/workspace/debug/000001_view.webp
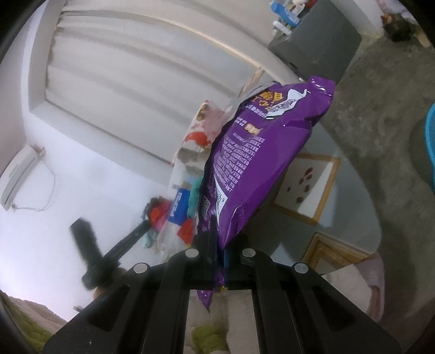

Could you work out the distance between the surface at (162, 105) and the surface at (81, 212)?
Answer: About 136.1cm
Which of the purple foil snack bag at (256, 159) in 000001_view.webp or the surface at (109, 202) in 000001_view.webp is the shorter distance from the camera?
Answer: The purple foil snack bag at (256, 159) in 000001_view.webp
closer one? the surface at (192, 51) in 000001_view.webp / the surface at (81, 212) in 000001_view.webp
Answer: The surface at (192, 51) in 000001_view.webp
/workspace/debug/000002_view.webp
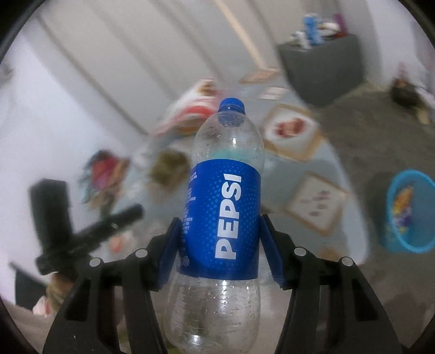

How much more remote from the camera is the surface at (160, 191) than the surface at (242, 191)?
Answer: About 27.1cm
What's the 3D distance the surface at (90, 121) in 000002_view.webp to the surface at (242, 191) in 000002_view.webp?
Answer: About 137.3cm
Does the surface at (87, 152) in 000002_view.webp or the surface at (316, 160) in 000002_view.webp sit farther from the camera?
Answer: The surface at (87, 152) in 000002_view.webp
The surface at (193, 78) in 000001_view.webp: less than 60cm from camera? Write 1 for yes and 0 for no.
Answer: 0
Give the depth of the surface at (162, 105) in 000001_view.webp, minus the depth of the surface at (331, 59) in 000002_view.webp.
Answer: 59.7cm
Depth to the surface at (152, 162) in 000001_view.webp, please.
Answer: About 144.9cm
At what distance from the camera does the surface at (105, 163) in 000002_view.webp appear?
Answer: About 105.8cm
